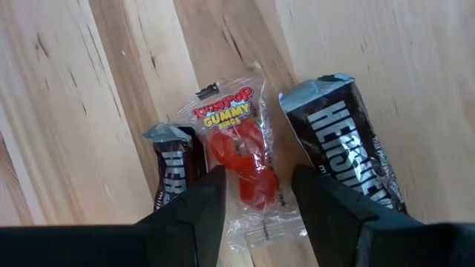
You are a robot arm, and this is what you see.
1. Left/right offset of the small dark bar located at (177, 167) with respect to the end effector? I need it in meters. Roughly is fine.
left by 0.04 m
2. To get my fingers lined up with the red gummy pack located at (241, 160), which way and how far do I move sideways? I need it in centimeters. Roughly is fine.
left by 1 cm
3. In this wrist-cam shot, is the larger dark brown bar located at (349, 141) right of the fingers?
yes
